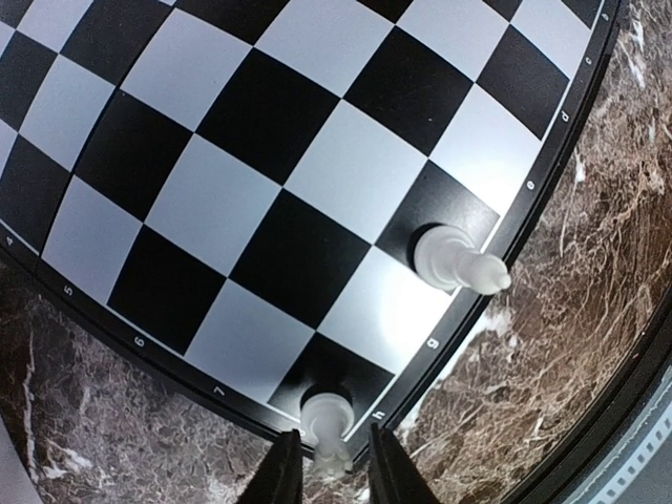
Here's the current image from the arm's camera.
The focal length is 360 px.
Operator: i need the depth for the surface at (154, 253)
Report lengths in centimetres.
Robot: 10.2 centimeters.
Operator: Camera-to-surface at (237, 274) range (centimetres)?
Robot: 10.5 centimeters.
Operator: camera to the surface at (177, 475) longer than camera to the surface at (134, 161)? Write 1 for yes and 0 for no.
Robot: 1
